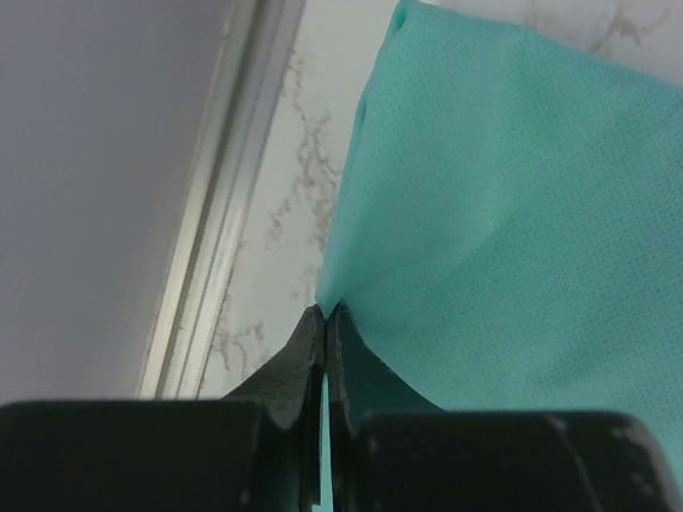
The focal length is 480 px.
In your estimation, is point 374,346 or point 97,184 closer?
point 374,346

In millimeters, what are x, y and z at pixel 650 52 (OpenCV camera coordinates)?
(93, -61, 144)

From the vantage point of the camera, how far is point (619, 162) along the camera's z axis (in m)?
0.13

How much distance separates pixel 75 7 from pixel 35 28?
0.58 inches

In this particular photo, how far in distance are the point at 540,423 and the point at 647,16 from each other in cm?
15.9

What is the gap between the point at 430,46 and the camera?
129 millimetres

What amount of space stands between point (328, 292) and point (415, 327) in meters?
0.03

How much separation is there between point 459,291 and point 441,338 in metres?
0.02

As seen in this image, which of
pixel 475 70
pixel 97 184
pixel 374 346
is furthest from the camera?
pixel 97 184

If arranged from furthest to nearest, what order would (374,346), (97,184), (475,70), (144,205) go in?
(144,205) > (97,184) > (374,346) > (475,70)

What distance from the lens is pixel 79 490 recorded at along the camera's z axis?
3.0cm

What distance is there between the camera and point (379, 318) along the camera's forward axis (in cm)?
15.4

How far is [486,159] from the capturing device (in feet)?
0.46

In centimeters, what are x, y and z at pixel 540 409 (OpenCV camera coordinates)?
(6.1, 4.7, 14.6)

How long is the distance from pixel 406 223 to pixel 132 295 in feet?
0.46

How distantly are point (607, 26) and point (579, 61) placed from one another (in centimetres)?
3.1

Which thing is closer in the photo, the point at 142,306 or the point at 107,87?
the point at 107,87

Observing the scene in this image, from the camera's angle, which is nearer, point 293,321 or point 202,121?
point 293,321

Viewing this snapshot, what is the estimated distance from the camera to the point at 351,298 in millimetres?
149

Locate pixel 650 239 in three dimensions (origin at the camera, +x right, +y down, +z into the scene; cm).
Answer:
(8.5, -0.5, 13.1)

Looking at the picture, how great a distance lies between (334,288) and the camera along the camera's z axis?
0.474 ft

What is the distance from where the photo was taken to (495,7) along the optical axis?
154 mm

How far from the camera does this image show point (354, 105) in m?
0.17
